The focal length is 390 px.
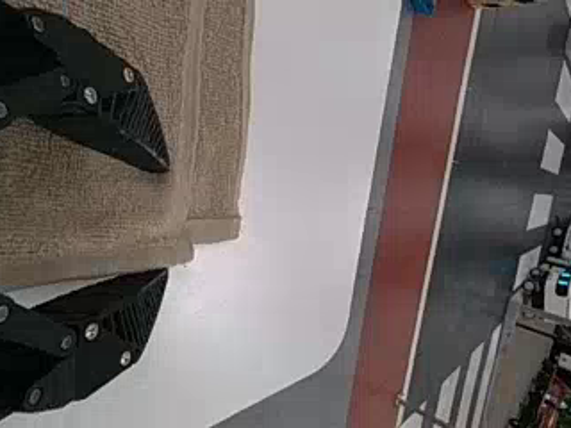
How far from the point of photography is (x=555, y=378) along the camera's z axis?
1126.8 cm

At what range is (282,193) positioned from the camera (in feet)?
0.914

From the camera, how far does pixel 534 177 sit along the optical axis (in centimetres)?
537.0

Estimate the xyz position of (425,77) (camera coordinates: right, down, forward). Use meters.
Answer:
(0.810, -0.788, 2.189)

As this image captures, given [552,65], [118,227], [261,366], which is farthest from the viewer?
[552,65]

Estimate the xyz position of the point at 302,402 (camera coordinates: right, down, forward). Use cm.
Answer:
(8.5, 91.8, 188.3)

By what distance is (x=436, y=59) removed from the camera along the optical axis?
2247mm

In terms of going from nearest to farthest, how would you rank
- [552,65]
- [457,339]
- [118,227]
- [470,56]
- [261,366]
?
[118,227], [261,366], [470,56], [457,339], [552,65]

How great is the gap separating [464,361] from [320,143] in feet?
16.008

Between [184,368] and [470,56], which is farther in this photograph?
[470,56]

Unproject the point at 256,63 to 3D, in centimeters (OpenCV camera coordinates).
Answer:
(-1.8, -9.3, 23.9)

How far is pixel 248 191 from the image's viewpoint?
0.256 m

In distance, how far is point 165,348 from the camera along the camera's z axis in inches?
9.15

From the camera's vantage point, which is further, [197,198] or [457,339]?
[457,339]

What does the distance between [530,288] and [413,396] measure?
4.430m

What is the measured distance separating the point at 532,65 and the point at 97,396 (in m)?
5.001

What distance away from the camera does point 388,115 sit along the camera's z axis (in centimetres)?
196.2

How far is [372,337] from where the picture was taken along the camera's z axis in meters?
2.361

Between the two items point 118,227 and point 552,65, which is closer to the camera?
point 118,227

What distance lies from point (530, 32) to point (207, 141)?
4.643 metres

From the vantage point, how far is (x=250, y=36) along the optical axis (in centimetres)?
23.1

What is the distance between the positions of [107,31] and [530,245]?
7.464 m

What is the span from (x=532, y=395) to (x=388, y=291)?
1074.3cm
